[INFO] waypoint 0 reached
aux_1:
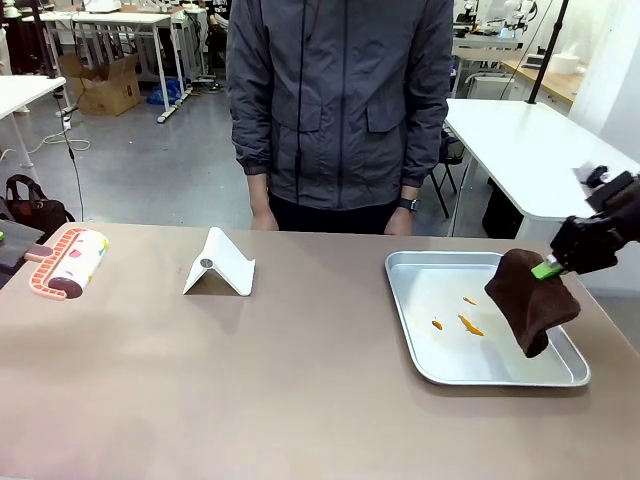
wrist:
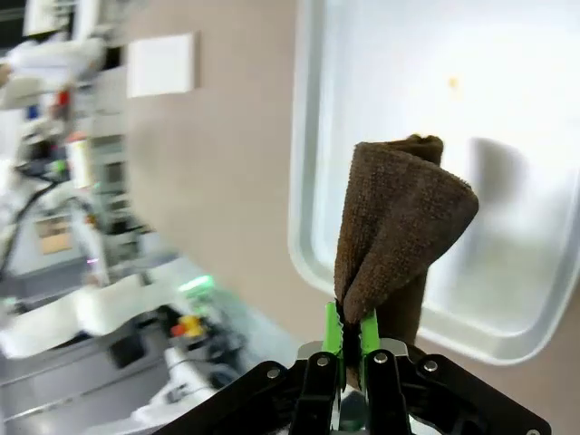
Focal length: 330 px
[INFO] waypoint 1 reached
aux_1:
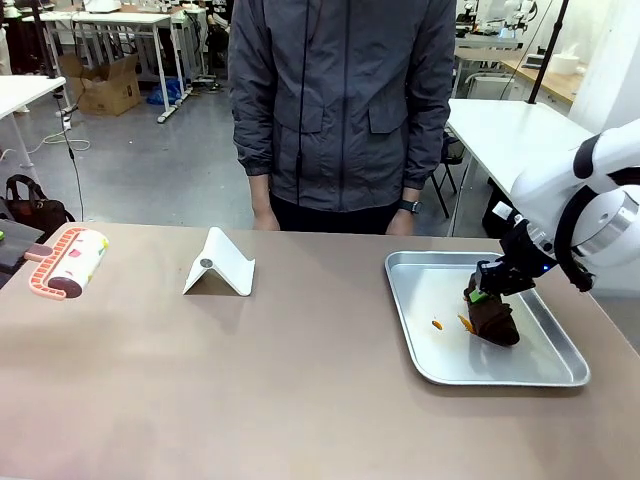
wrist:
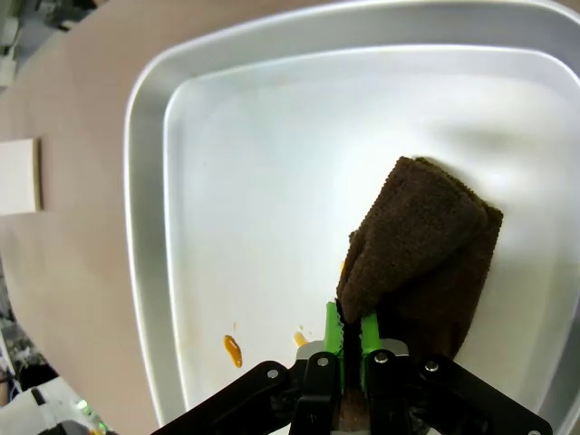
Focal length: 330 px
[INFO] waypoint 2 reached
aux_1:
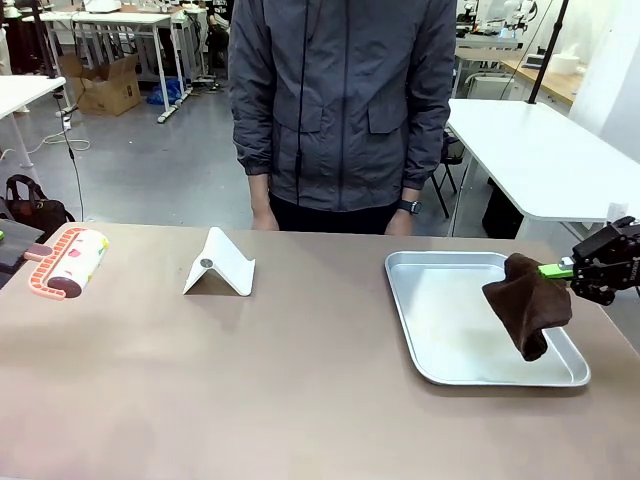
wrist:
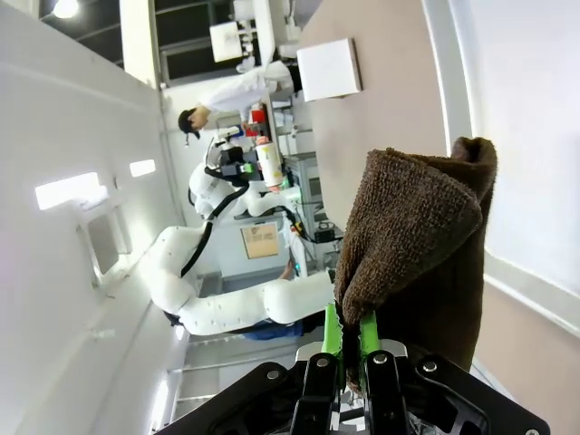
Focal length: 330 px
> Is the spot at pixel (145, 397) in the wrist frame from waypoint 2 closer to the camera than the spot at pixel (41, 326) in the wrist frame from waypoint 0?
No.
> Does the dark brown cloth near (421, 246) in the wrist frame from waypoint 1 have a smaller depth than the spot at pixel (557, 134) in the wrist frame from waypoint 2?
Yes.
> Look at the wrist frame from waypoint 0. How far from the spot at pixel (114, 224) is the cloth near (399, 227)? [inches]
93.3 inches.
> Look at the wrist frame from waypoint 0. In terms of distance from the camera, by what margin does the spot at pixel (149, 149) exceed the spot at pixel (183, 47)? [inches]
9.5 inches.
